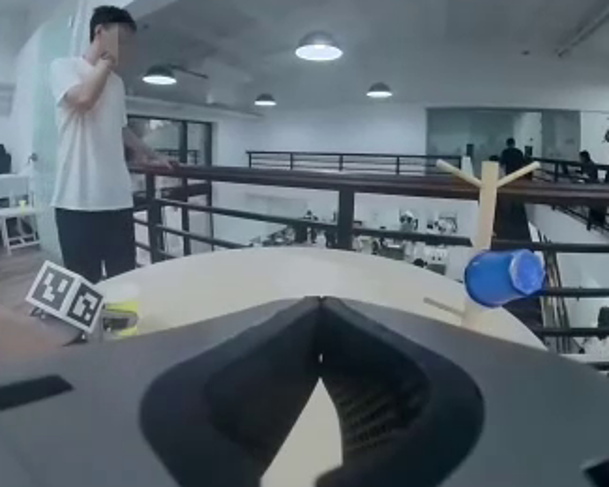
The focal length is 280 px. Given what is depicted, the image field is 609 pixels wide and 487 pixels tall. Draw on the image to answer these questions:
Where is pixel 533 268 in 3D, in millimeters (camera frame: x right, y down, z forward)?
(232, 40, 249)

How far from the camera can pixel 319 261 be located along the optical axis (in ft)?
2.935

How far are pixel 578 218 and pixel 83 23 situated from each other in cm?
631.0

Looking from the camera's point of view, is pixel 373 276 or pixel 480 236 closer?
pixel 480 236

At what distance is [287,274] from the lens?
81.3 cm

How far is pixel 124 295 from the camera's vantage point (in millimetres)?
648

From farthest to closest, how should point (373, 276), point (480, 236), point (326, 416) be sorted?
point (373, 276) → point (326, 416) → point (480, 236)

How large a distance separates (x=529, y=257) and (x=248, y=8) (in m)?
4.836

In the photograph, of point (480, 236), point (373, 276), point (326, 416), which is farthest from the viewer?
point (373, 276)

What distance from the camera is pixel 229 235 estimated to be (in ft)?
24.946

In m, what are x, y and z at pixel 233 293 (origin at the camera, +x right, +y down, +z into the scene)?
(-0.171, 0.123, 0.703)

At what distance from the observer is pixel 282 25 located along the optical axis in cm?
388.3

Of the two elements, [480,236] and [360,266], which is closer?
[480,236]

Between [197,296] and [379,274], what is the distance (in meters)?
0.476

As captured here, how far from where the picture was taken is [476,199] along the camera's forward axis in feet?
2.994

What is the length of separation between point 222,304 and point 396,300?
15.64 inches

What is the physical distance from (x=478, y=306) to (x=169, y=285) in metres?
0.678

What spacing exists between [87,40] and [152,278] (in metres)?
2.130

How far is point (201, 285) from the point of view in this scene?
72.8cm

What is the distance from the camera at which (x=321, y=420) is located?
0.377 metres

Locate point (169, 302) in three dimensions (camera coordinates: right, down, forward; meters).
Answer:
(-0.306, 0.144, 0.643)

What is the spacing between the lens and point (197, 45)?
4586 mm

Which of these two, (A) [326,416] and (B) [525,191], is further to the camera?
(B) [525,191]
